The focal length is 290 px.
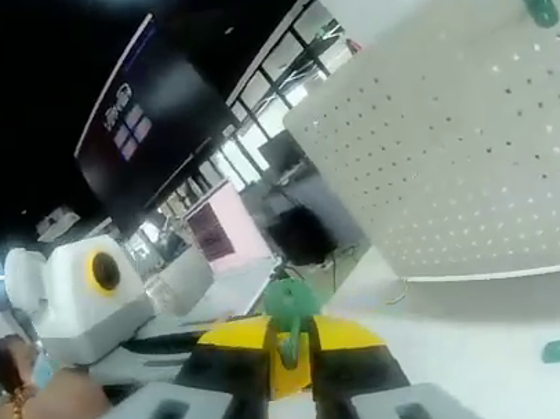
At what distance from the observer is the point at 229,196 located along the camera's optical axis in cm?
74.4

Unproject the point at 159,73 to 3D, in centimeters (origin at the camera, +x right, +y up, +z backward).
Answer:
(-27.3, 29.6, -56.0)

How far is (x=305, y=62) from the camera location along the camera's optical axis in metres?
3.861

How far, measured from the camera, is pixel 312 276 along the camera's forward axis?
2764mm

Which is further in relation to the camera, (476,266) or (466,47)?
(476,266)

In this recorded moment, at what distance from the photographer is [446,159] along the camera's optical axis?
296 mm

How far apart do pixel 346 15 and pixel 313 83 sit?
1.749m

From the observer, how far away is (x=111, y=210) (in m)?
0.844

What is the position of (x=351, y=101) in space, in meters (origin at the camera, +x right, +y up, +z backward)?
(0.089, 0.135, -0.340)

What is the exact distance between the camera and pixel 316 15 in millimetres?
3199

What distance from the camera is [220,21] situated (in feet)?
8.966

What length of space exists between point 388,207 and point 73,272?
0.401m

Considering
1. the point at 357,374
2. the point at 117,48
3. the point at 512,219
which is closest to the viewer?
the point at 357,374

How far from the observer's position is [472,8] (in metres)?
0.169

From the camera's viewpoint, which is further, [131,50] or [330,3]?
[330,3]

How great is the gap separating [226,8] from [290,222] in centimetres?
236.7

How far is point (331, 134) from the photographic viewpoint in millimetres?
402

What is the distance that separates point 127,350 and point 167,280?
167.15 inches

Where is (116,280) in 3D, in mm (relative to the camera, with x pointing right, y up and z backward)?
(-95, -44, -149)

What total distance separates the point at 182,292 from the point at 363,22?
13.321 ft

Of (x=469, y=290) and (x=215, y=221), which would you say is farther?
(x=215, y=221)

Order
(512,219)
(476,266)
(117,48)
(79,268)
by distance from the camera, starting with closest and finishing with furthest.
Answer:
(79,268) < (512,219) < (476,266) < (117,48)

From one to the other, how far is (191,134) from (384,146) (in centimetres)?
41.7
